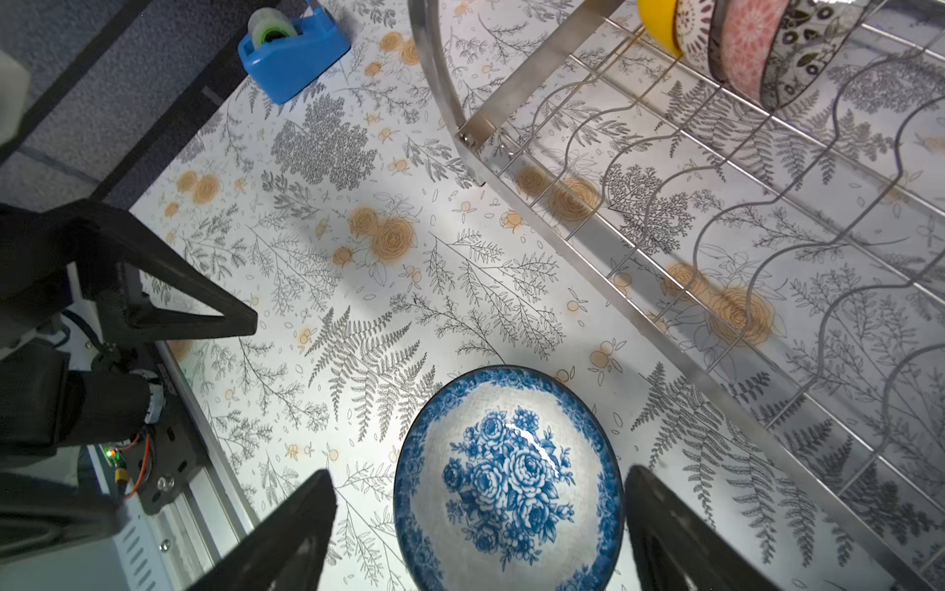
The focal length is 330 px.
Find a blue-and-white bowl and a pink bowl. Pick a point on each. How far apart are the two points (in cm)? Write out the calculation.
Blue-and-white bowl: at (510, 489), depth ≈ 21.3 cm
Pink bowl: at (740, 62), depth ≈ 20.1 cm
Difference in the image plane ≈ 28.4 cm
Depth difference = 21.3 - 20.1 = 1.2 cm
Distance = √(difference in the image plane² + depth difference²) = √(28.4² + 1.2²) = 28.4 cm
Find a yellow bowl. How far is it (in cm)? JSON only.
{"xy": [664, 21], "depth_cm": 22.3}
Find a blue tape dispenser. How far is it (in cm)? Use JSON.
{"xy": [290, 50], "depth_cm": 38.2}
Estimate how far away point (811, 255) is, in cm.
23.1
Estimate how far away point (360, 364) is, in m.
0.299
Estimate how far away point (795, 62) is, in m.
0.236
